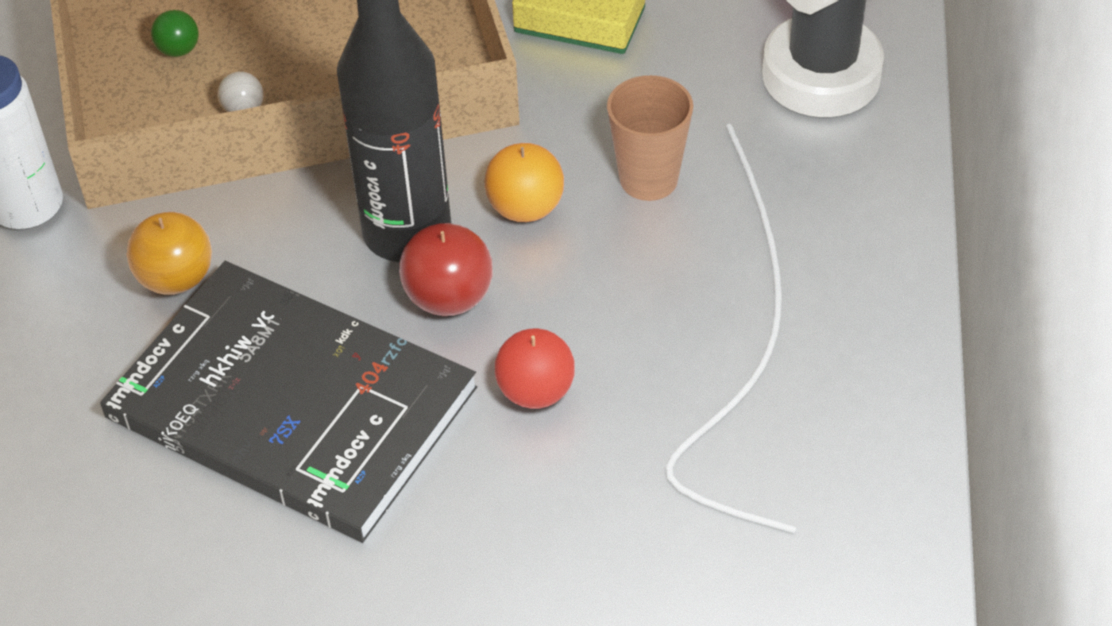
Q: Camera-to-cup at pixel column 650, row 153 range? Round it.
A: 157 cm.
Q: Between the ball at pixel column 175, row 33 and the book at pixel column 291, row 399, which is further from where the shot was taken?
A: The ball.
Q: Give me the range from the camera to the spot at pixel column 967, row 350. Round it.
A: 192 cm.
Q: In the actual world, the cup at pixel column 650, row 153 is how far from the book at pixel column 291, row 399? Round it.
A: 36 cm.
Q: Does the spot at pixel column 425, row 28 fall at a range of less than 90 cm from the camera? Write 1 for yes and 0 for no.
A: 0
Q: From the viewpoint of this shot, is the spot at pixel column 650, row 183 under 240 cm away? Write 1 for yes and 0 for no.
A: 1
